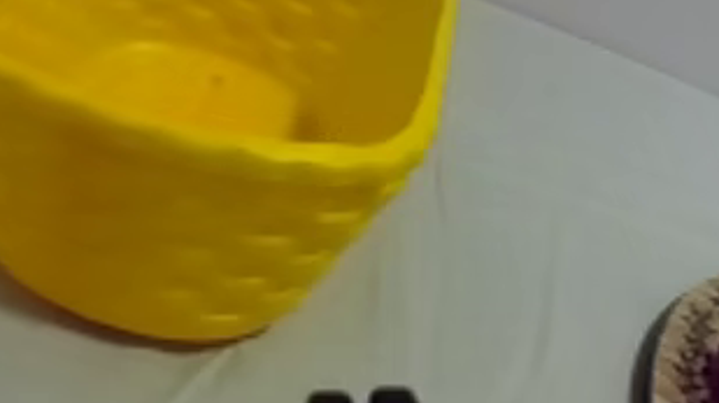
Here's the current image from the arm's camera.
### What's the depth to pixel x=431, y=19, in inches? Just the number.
15.5

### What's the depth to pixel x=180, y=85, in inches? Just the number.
18.9

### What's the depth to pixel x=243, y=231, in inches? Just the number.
11.8

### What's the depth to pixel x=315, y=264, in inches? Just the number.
13.1

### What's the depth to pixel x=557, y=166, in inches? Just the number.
22.4

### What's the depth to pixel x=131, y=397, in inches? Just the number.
13.2

